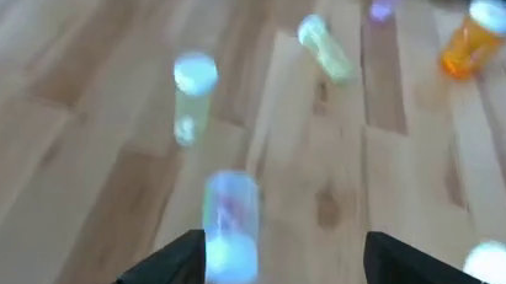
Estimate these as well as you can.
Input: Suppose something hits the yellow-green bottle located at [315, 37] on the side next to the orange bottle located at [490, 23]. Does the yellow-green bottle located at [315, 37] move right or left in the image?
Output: left
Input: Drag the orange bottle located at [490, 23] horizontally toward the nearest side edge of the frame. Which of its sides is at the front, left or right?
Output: right
